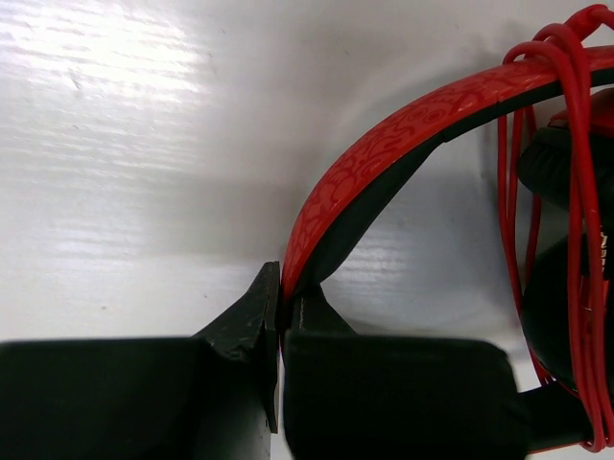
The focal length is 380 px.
Tell me whether the spot at (201,13) is closer to the camera than the spot at (544,234).
1: Yes 2: No
1
So how far away from us is the spot at (333,130) in this picture?
1: 15 cm 2: 24 cm
1
What's the camera's distance to the spot at (551,384)?
1: 30 cm 2: 16 cm
2
Checking: how far is the spot at (347,186) from my camera right now?
1: 7 cm 2: 16 cm 3: 11 cm 4: 23 cm
3
